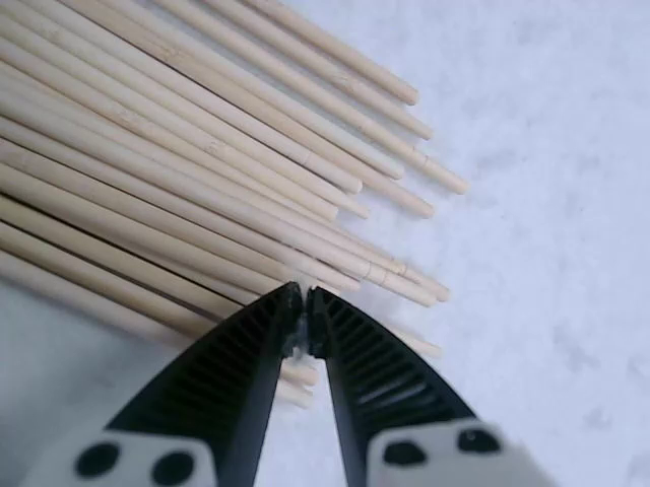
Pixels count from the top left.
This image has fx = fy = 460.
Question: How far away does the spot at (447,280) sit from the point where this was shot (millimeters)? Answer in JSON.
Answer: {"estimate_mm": 161}

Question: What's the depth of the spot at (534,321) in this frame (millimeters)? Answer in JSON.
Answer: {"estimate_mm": 172}

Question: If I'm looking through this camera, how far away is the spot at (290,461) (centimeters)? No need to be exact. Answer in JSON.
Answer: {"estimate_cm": 14}

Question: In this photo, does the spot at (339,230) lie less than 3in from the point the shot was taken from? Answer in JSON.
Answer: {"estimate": false}

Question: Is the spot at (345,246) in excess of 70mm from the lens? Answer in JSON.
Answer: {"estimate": true}

